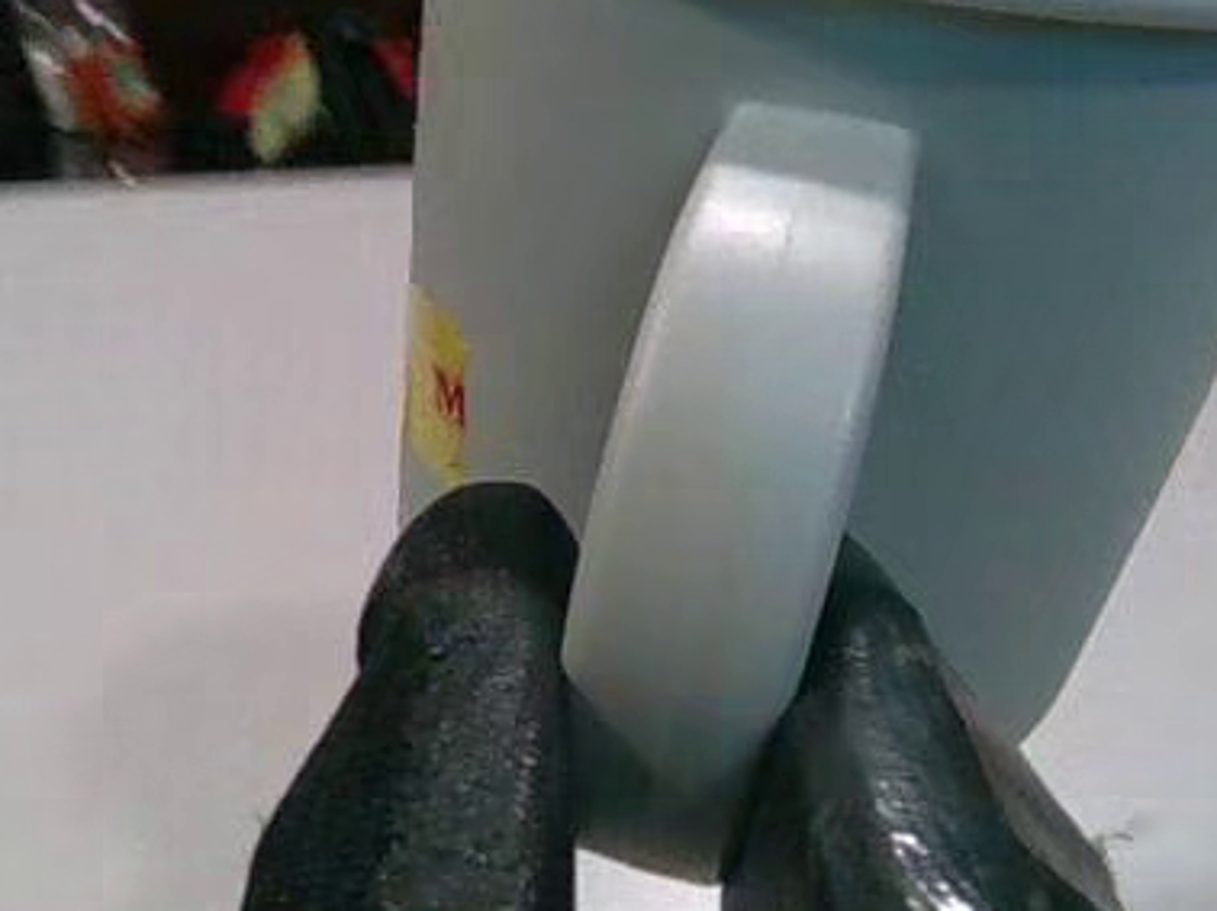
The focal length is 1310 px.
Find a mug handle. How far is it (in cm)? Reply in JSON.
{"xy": [742, 423], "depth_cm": 6.7}
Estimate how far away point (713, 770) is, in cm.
7.1
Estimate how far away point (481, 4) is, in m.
0.10
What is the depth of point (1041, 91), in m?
0.08
